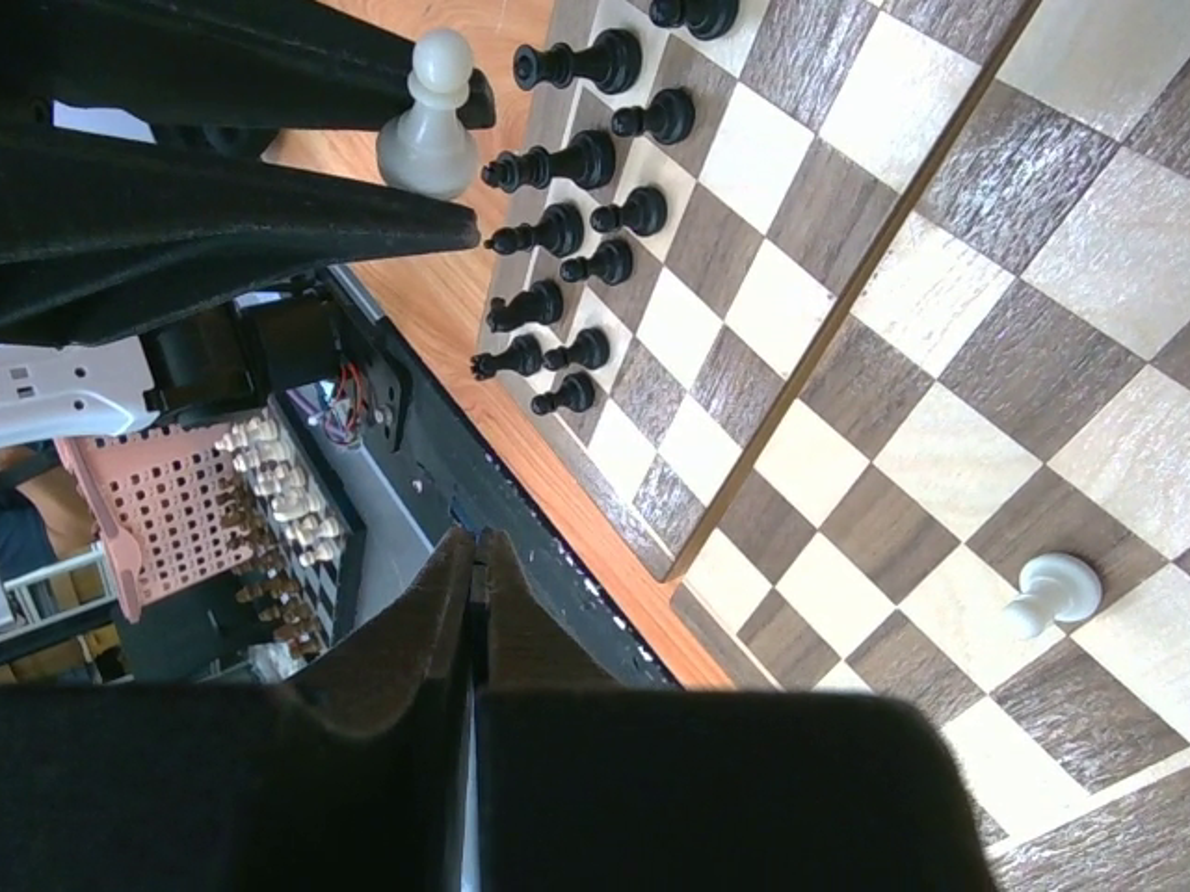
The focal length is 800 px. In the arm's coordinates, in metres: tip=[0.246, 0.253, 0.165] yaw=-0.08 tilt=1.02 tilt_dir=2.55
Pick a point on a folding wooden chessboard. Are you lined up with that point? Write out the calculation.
Folding wooden chessboard: pixel (954, 320)
Going straight down, the gripper lands at: (862, 405)
Offset right in the picture: about 0.019 m
Offset up in the picture: about 0.028 m
Picture right, in the arm's axes = (cos(yaw), sin(yaw)) = (cos(-0.08), sin(-0.08)) = (0.997, -0.080)
Picture up, in the arm's axes = (-sin(yaw), cos(yaw)) = (0.080, 0.997)
Move = offset right * picture right + offset up * picture up = 0.019 * (0.997, -0.080) + 0.028 * (0.080, 0.997) = (0.021, 0.026) m
Goal = tip + move = (0.246, 0.253) + (0.021, 0.026) = (0.267, 0.279) m
Distance to move = sqrt(0.021^2 + 0.026^2) = 0.033 m
Lined up (within 0.02 m)? 0.033 >= 0.02, so no
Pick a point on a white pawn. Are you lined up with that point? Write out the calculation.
White pawn: pixel (1058, 584)
Going straight down, the gripper lands at: (862, 405)
Offset right in the picture: about 0.057 m
Offset up in the picture: about -0.023 m
Picture right, in the arm's axes = (cos(yaw), sin(yaw)) = (cos(-0.08), sin(-0.08)) = (0.997, -0.080)
Picture up, in the arm's axes = (-sin(yaw), cos(yaw)) = (0.080, 0.997)
Move = offset right * picture right + offset up * picture up = 0.057 * (0.997, -0.080) + (-0.023) * (0.080, 0.997) = (0.055, -0.027) m
Goal = tip + move = (0.246, 0.253) + (0.055, -0.027) = (0.301, 0.226) m
Distance to move = sqrt(0.055^2 + (-0.027)^2) = 0.061 m
Lined up (within 0.02 m)? 0.061 >= 0.02, so no
